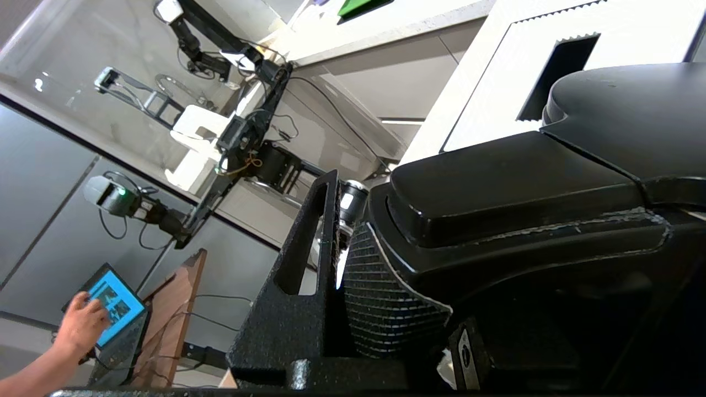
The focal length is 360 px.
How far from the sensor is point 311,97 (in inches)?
63.08

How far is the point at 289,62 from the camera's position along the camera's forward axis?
4.534 ft

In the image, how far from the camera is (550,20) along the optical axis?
274 millimetres

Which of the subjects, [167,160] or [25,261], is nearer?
[25,261]

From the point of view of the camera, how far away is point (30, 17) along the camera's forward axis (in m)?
1.452

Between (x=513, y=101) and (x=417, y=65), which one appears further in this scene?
(x=417, y=65)

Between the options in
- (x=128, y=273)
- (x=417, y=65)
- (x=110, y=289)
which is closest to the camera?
(x=417, y=65)

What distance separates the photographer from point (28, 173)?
1.212m

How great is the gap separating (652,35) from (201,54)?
56.78 inches

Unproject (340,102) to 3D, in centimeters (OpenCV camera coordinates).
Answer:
(-5.7, -42.5, 152.6)

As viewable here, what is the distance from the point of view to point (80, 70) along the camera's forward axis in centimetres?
157.3

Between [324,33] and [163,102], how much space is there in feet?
2.055

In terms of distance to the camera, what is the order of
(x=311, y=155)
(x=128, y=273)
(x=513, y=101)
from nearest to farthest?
(x=513, y=101) → (x=128, y=273) → (x=311, y=155)

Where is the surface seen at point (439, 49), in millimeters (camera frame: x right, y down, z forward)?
(210, -378, 884)

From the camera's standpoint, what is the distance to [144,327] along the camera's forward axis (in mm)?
1119

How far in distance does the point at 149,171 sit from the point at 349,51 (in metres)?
0.962

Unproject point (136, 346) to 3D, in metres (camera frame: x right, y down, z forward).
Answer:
(-0.664, 0.440, 1.087)

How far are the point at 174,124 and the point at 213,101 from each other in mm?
643

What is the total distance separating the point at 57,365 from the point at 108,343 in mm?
533

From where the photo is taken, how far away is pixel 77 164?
1283mm

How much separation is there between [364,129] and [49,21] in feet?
4.578

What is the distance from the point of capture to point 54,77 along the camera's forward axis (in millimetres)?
1525

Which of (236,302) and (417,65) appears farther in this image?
(236,302)
